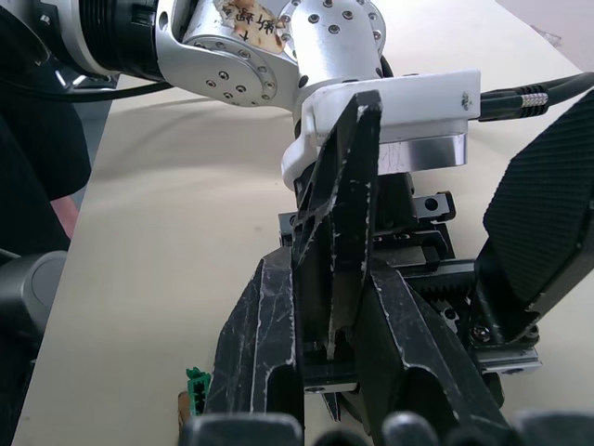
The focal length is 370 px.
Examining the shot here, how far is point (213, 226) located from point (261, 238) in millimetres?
30

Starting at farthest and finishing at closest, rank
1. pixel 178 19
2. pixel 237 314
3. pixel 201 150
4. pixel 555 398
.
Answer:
pixel 201 150 > pixel 178 19 > pixel 555 398 > pixel 237 314

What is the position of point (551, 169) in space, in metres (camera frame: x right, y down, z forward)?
(0.056, -0.011, 0.081)

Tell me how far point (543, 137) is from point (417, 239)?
6.5 cm

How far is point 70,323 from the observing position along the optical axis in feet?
0.57

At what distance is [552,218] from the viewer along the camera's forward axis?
0.263 ft

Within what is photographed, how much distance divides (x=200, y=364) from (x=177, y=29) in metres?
0.17

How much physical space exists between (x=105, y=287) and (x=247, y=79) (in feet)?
0.43

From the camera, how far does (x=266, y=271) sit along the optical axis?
7.3 cm

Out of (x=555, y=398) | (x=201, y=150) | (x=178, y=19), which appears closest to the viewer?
(x=555, y=398)

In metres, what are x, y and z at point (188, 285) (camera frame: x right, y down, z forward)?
(-0.059, 0.035, 0.182)

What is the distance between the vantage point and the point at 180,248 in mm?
197

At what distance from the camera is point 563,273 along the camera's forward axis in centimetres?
7.9

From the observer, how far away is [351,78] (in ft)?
0.48

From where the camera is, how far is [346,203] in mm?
67

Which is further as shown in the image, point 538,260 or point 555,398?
point 555,398

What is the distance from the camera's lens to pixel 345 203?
6.7 cm

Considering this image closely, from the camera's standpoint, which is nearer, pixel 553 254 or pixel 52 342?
pixel 553 254

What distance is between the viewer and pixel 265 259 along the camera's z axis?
0.253 feet

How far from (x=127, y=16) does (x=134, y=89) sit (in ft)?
0.30

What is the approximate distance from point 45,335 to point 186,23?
0.572 feet

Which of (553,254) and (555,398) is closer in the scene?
(553,254)

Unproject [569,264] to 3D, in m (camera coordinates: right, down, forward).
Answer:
(0.057, 0.010, 0.077)
